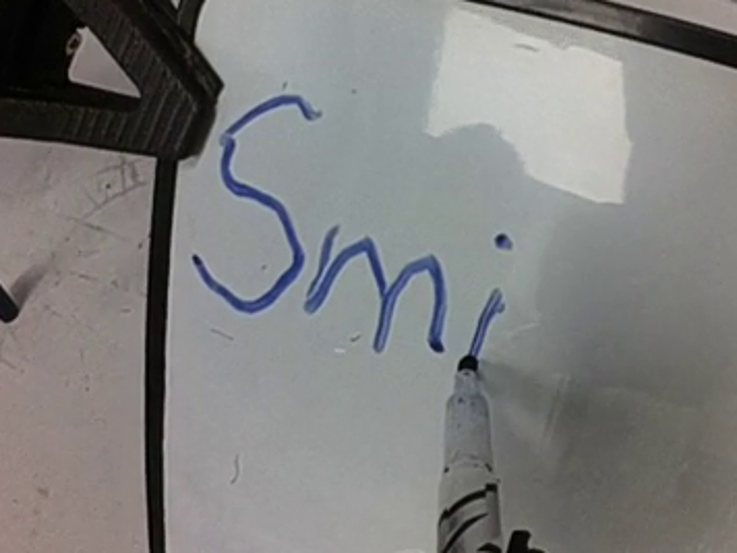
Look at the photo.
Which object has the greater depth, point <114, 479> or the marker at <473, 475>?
point <114, 479>
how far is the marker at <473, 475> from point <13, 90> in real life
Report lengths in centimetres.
13.7 centimetres
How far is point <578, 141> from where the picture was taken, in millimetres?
124 millimetres
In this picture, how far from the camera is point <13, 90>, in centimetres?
15.7 centimetres
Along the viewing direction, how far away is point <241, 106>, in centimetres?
14.6 centimetres
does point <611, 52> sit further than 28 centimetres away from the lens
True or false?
false
